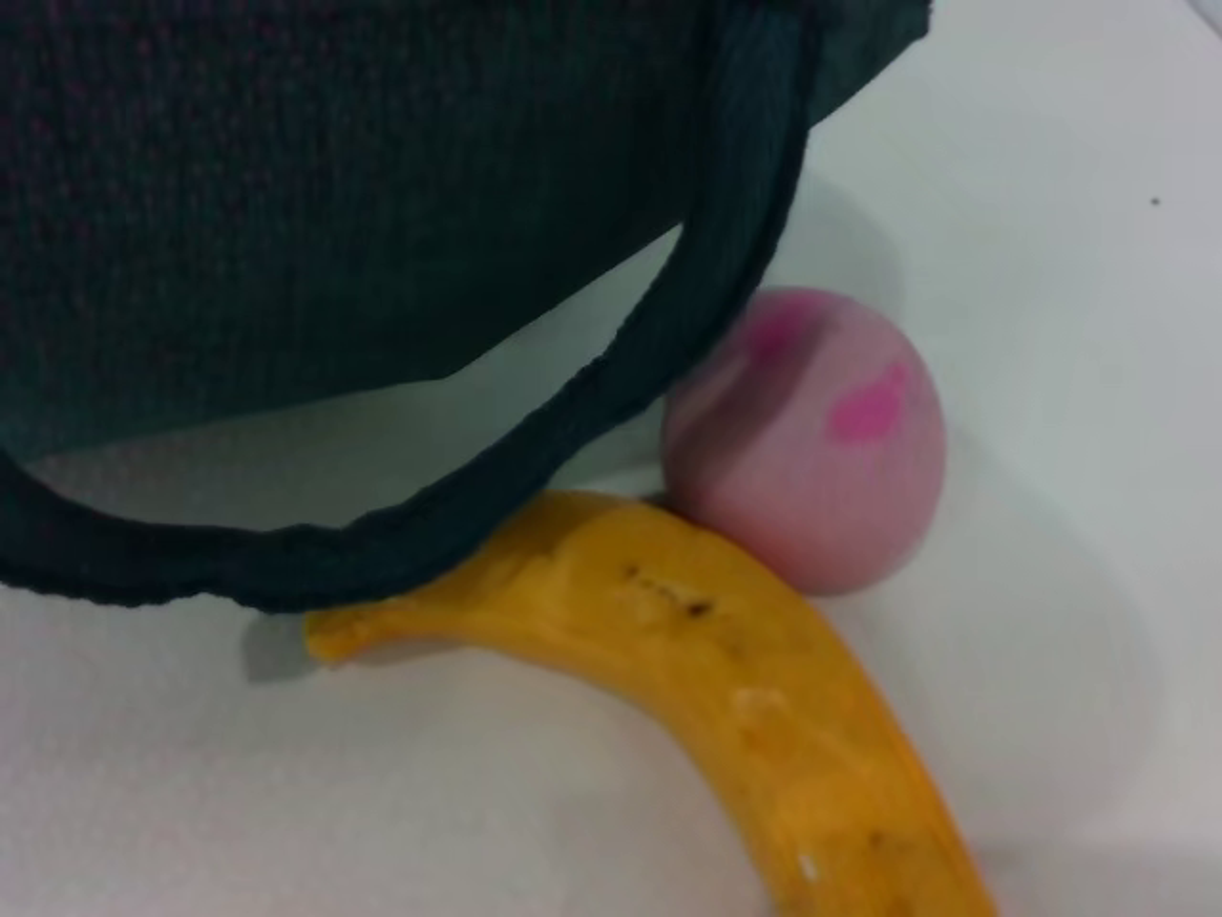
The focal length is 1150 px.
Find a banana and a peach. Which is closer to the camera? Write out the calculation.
Banana: at (745, 696), depth ≈ 20.6 cm
Peach: at (812, 449), depth ≈ 23.1 cm
Depths: 20.6 < 23.1
Closer: banana
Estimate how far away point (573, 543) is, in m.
0.22
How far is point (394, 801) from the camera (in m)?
0.22
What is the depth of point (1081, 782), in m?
0.24
